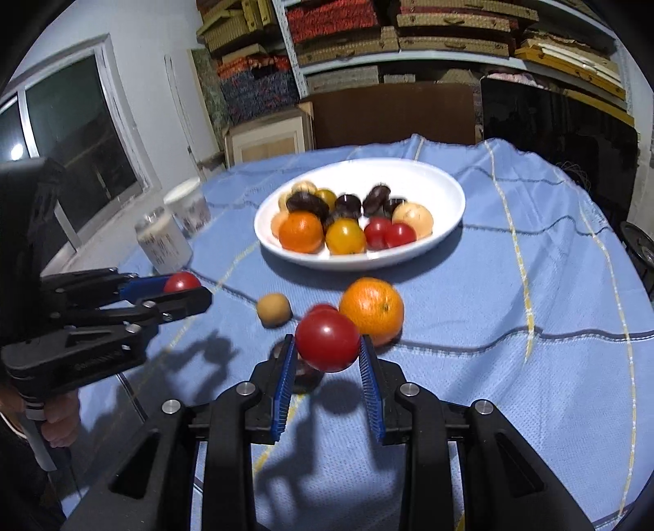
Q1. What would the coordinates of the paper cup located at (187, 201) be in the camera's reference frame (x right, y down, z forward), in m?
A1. -0.228, -0.123, 0.346

